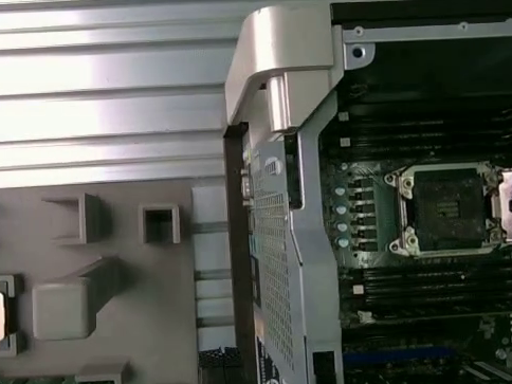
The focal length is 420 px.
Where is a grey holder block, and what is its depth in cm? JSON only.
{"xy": [67, 304], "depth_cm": 20.9}
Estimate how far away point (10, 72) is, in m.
0.358
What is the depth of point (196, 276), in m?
0.358
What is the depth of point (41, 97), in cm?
35.8
